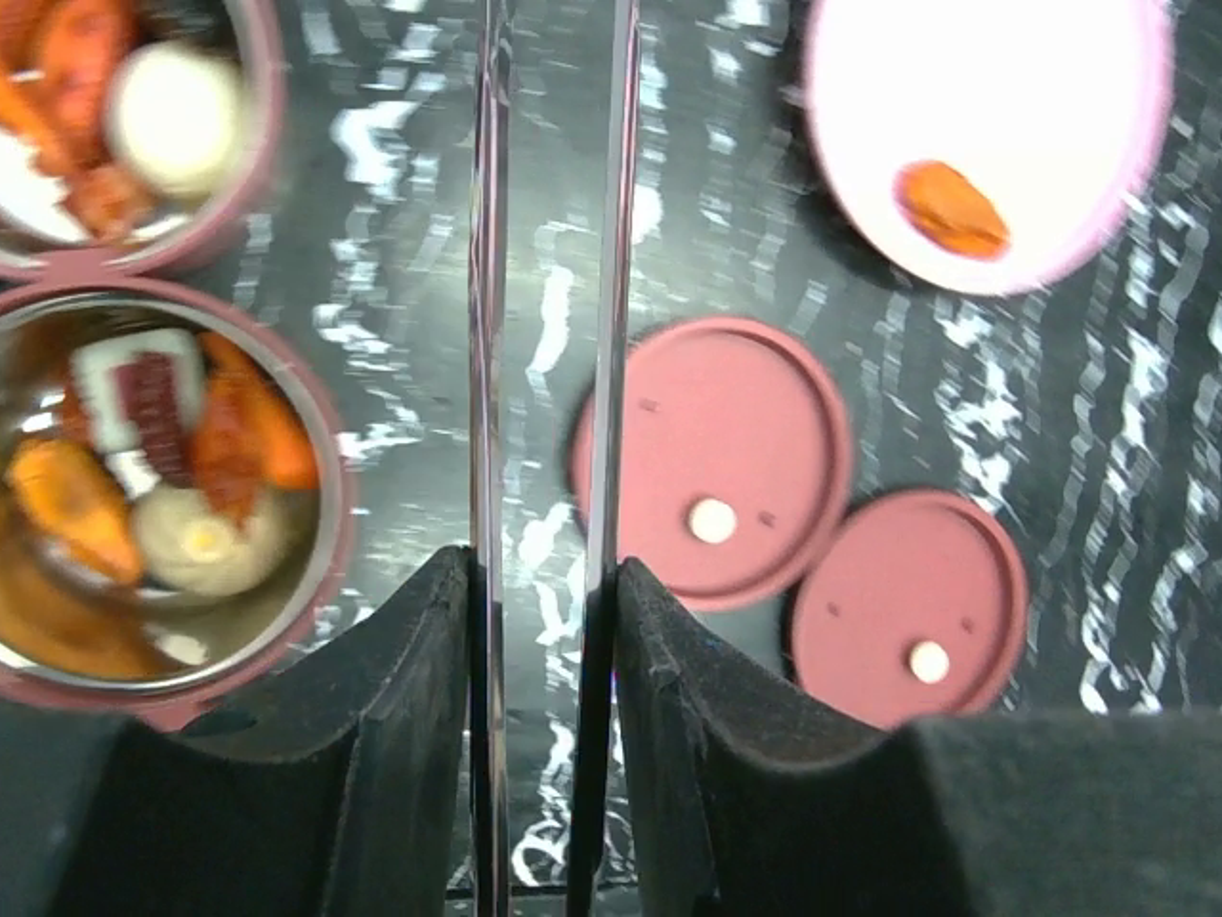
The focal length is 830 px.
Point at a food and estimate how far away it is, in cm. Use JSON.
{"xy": [951, 214], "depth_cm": 40.7}
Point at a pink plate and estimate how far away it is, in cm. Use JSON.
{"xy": [1014, 90], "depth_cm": 41.6}
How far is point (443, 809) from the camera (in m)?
0.110
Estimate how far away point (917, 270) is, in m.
0.399
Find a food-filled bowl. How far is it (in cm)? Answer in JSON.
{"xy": [104, 497], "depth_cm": 32.9}
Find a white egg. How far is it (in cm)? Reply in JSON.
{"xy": [176, 100], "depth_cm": 28.4}
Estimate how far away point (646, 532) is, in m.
0.410
